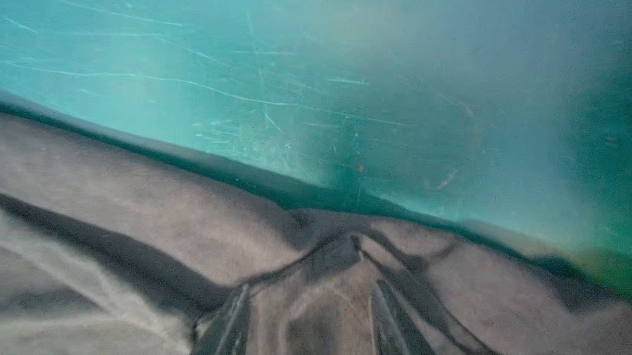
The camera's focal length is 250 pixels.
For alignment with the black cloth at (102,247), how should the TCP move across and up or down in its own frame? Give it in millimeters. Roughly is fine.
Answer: Left by 121 mm, then down by 25 mm.
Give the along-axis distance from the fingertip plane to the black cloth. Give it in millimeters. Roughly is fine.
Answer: 55 mm.
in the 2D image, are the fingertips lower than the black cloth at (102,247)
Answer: Yes.
